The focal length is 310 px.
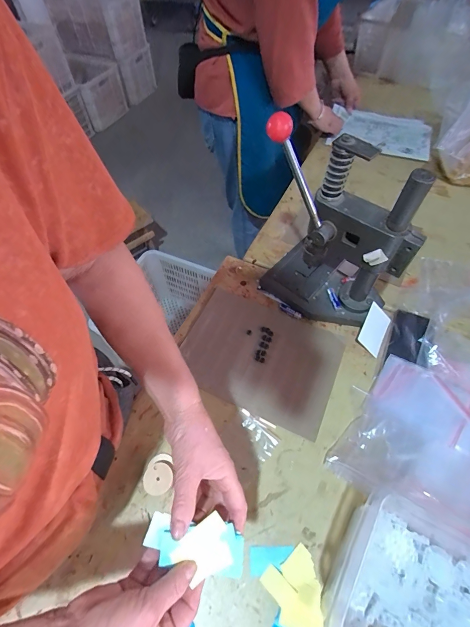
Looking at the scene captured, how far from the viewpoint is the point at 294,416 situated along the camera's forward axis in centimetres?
51.7

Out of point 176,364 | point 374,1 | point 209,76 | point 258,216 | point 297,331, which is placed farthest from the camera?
point 374,1

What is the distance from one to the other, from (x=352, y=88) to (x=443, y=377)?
96.1 cm

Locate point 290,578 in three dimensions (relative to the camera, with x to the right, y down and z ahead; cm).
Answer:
(7.2, 34.3, 40.1)

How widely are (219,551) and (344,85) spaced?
1241 millimetres

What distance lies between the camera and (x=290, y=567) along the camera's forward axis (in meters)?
0.41

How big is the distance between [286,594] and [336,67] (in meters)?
1.27

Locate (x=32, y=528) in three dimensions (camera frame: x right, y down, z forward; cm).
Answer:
(-16.4, 17.4, 25.1)

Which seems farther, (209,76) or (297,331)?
(209,76)

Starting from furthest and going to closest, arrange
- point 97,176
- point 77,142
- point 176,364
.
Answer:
point 176,364
point 97,176
point 77,142

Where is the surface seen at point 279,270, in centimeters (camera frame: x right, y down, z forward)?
(9.4, -9.2, 65.3)

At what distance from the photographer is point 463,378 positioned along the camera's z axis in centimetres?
50.6

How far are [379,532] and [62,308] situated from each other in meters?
0.45

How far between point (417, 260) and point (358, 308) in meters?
0.24

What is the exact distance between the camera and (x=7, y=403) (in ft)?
0.61

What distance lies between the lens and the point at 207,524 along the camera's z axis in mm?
318

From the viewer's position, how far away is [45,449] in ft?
0.78

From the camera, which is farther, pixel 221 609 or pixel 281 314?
pixel 281 314

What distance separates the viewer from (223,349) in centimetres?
58.4

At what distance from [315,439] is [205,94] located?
87.5 centimetres

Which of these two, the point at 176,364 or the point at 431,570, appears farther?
the point at 431,570

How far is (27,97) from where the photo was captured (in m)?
0.19

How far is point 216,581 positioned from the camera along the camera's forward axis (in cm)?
40.4
